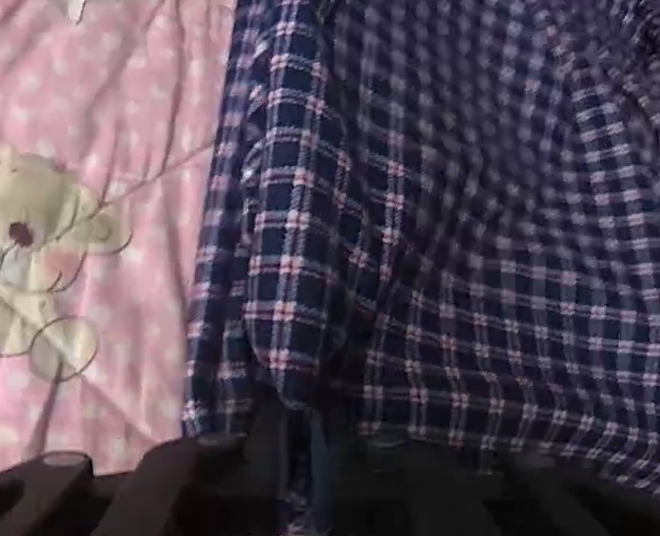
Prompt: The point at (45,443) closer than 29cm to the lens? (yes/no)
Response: Yes.

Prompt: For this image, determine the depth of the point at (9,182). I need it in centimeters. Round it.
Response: 16cm, roughly.

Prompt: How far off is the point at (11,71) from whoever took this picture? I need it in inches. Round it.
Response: Looks like 7in.

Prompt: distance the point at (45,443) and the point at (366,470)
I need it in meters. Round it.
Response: Somewhere around 0.09m.

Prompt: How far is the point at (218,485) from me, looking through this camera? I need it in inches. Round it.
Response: About 4in.

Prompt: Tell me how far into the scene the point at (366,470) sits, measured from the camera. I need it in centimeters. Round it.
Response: Close to 10cm.

